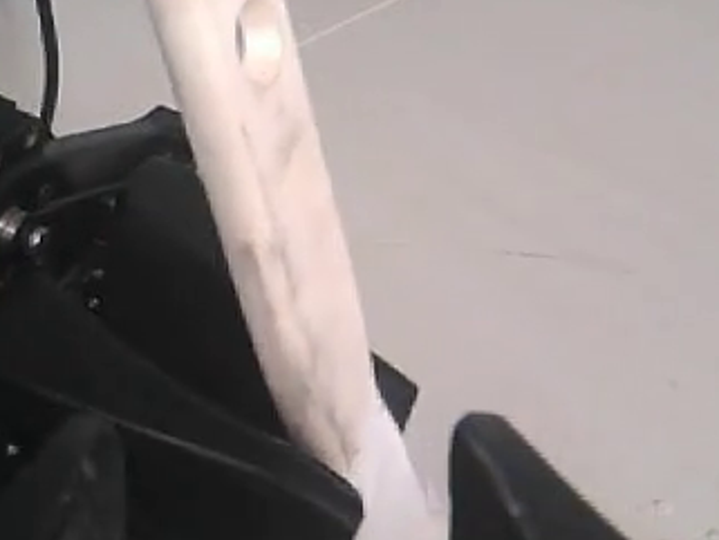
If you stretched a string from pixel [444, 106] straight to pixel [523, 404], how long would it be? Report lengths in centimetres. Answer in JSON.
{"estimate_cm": 27.5}
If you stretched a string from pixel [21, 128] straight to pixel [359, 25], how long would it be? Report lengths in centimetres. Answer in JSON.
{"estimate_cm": 62.2}
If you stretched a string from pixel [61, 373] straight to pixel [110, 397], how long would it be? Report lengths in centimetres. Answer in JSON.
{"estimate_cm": 1.0}
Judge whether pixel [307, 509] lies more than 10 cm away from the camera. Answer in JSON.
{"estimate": true}
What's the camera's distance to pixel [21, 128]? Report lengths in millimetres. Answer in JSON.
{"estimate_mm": 222}
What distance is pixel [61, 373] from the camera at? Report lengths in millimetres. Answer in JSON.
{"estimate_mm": 179}
